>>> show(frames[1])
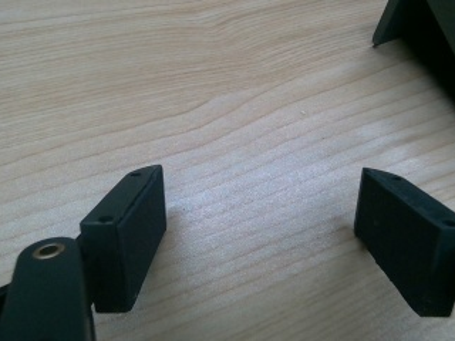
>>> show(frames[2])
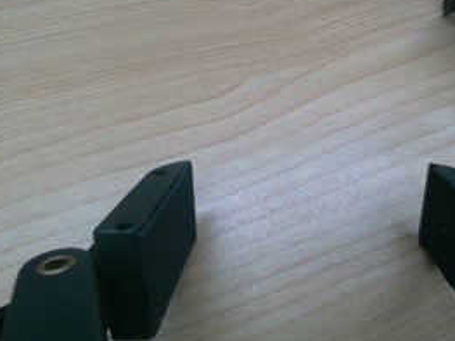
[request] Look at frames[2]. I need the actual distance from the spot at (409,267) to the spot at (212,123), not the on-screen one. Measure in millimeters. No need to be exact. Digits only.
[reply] 77
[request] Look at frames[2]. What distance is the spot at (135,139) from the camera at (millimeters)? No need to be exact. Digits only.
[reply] 130
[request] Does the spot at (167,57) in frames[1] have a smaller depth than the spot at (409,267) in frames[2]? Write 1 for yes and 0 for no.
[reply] 0
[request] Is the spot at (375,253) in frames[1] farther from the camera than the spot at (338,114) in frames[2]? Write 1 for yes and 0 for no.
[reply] 0
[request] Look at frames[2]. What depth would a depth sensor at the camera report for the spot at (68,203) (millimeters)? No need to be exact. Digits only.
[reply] 121
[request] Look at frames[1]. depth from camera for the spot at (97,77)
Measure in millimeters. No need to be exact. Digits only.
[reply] 143
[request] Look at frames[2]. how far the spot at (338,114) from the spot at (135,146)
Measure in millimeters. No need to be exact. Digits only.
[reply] 69
